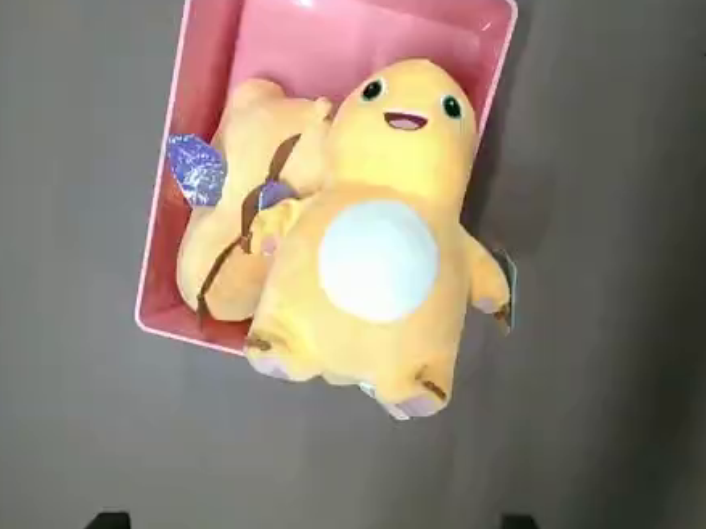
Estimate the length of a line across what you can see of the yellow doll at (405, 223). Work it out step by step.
Real size ≈ 22.0 cm
Edge pixels: (307, 378), (474, 116)
Size in pixels = √((474 − 307)² + (378 − 116)²) = 311 px
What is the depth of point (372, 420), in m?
0.648
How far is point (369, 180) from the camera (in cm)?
42.5
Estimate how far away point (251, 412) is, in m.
0.652
